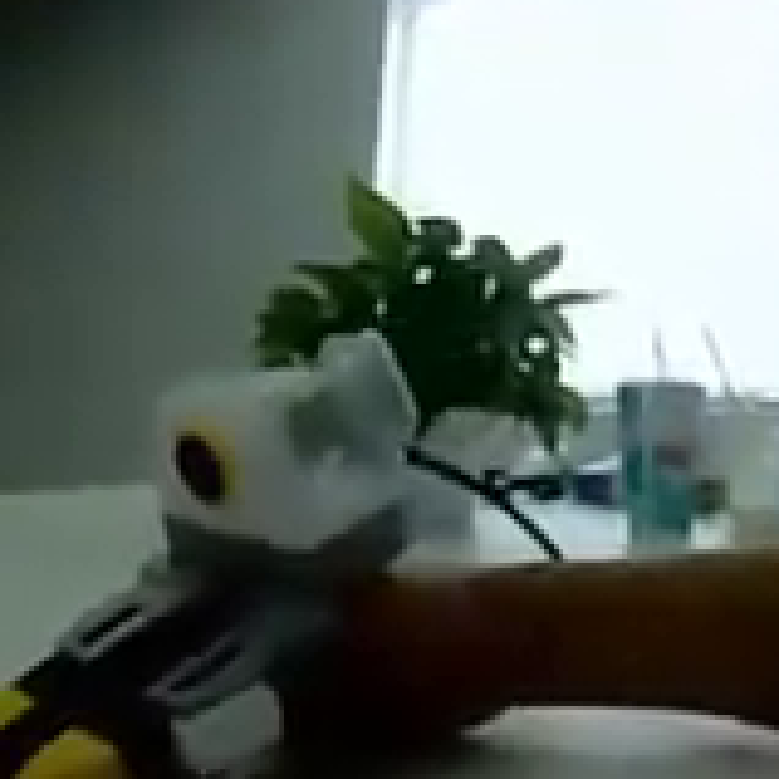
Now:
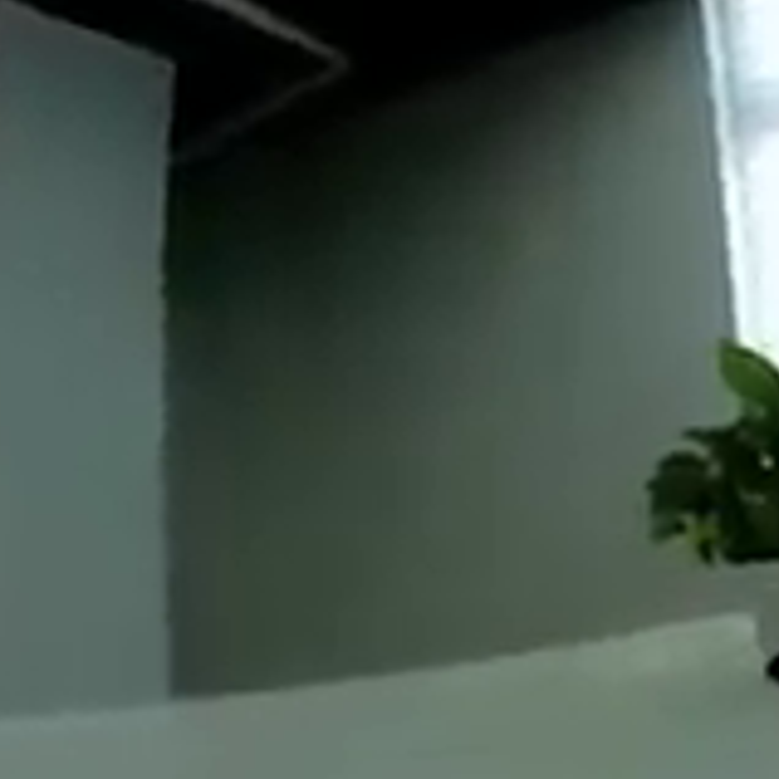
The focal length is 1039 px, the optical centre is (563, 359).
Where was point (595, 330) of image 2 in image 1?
[234, 169]
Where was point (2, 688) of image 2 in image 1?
out of view
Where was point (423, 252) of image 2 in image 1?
[76, 71]
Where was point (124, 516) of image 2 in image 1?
out of view
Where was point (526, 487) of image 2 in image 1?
[147, 322]
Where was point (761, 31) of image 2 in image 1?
out of view
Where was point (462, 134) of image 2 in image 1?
out of view
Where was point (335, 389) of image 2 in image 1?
out of view
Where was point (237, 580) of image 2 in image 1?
out of view
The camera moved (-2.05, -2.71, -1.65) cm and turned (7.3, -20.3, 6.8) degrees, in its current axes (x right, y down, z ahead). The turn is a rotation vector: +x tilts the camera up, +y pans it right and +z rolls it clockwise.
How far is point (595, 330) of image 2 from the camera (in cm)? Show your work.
In image 1: (234, 169)
Lens distortion: too large to triangulate
Depth ≈ 294.7 cm
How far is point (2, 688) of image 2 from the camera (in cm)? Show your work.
In image 1: out of view, so can't triangulate
Depth ≈ 234.8 cm
